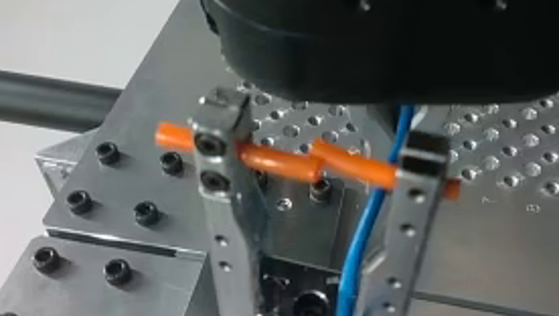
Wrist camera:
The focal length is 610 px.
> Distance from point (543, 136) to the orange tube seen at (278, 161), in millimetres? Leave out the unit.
264
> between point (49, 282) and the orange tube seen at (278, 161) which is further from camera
point (49, 282)
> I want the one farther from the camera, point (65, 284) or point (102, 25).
point (102, 25)
